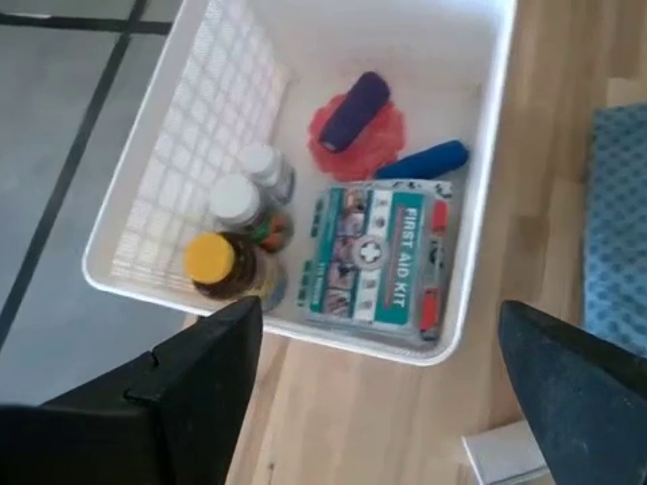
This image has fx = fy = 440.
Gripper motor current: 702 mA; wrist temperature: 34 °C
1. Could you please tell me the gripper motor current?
702 mA
2. What's the camera's distance to point (402, 179)? In cm, please. Return JSON.
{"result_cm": 48.3}
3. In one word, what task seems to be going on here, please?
Packing
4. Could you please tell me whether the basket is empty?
No, the basket has several items in it.
5. Measure the spot near (380, 143) to the amber bottle near (220, 263), straight line. In cm, please. Return JSON.
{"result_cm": 24.4}
6. What's farther from the viewpoint: the spot near (380, 143) or the amber bottle near (220, 263)? Return JSON.
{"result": "spot near (380, 143)"}
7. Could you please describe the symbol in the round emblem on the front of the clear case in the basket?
It is a white cross.
